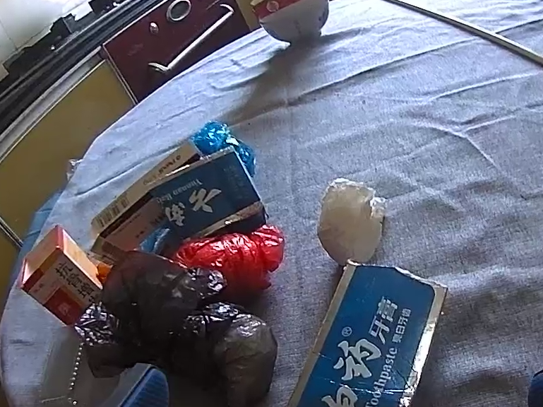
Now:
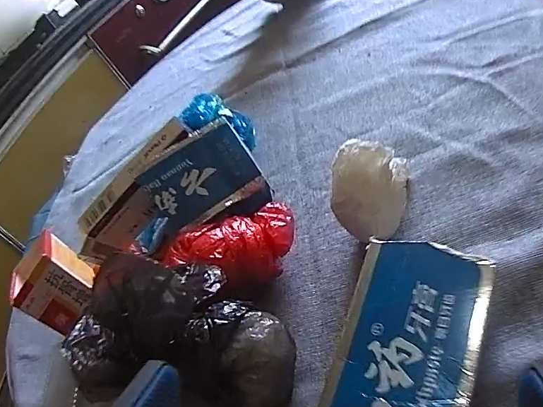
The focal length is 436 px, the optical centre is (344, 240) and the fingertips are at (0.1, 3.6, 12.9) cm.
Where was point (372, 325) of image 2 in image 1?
[342, 328]
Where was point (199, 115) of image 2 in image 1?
[209, 141]
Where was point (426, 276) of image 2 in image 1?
[390, 293]
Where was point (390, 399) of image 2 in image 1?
[352, 386]
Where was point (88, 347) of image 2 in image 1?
[98, 329]
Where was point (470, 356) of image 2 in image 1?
[419, 358]
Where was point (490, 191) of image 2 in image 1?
[453, 232]
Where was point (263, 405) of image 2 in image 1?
[245, 395]
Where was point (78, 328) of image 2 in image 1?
[88, 313]
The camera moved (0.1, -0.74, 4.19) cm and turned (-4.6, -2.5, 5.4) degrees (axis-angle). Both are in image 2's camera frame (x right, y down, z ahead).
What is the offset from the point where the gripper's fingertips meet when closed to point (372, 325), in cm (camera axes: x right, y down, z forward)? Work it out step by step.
Same point in image 1: (342, 328)
Lens distortion: small
Corrected for the turn = (342, 328) rotated by (4.6, 2.5, -5.4) degrees = (367, 291)
Disparity in y = 291 - 325 = -34 px
Pixels from centre = 291 - 240 = 51 px
Depth = (focal length * move down - pixels from centre * move ahead) / disparity = (436 * (-0.74) - 51 * 4.19) / (-34) = (-322.64 - 213.69) / (-34) = -536.33 / (-34) = 15.8 cm
Right of the camera = (x - centre x) * depth / focal length = (372 - 344) * 15.8 / 436 = 1.0 cm
Down from the camera = (y - centre y) * depth / focal length = (325 - 240) * 15.8 / 436 = 3.1 cm
From the fingertips = (right, down, depth) - fingertips = (1.0, 3.1, 15.8) - (0.1, 3.6, 12.9) = (0.9, -0.5, 2.9) cm
Between the fingers? no
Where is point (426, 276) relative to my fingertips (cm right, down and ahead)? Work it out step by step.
Same point in image 1: (390, 293)
Lens distortion: small
Corrected for the turn = (390, 293) rotated by (4.6, 2.5, -5.4) degrees = (412, 253)
Disparity in y = 253 - 276 = -23 px
Pixels from centre = 253 - 240 = 13 px
Depth = (focal length * move down - pixels from centre * move ahead) / disparity = (436 * (-0.74) - 13 * 4.19) / (-23) = (-322.64 - 54.47) / (-23) = -377.11 / (-23) = 16.4 cm
Right of the camera = (x - centre x) * depth / focal length = (426 - 344) * 16.4 / 436 = 3.1 cm
Down from the camera = (y - centre y) * depth / focal length = (276 - 240) * 16.4 / 436 = 1.4 cm
From the fingertips = (right, down, depth) - fingertips = (3.1, 1.4, 16.4) - (0.1, 3.6, 12.9) = (3.0, -2.2, 3.5) cm
Between the fingers? no
